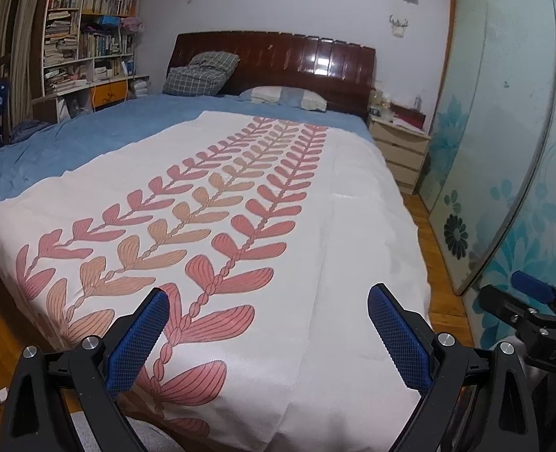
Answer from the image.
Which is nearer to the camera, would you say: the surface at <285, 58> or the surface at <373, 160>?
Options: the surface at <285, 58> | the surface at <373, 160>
the surface at <373, 160>
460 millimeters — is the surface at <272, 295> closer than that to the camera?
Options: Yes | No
Yes
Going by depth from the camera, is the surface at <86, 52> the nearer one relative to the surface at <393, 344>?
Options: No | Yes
No
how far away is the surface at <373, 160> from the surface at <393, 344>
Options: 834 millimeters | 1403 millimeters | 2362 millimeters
834 millimeters
